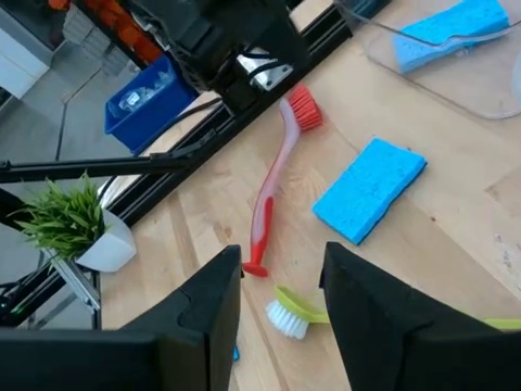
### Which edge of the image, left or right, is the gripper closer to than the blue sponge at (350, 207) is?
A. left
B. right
A

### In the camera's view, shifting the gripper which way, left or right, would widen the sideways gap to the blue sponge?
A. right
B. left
B

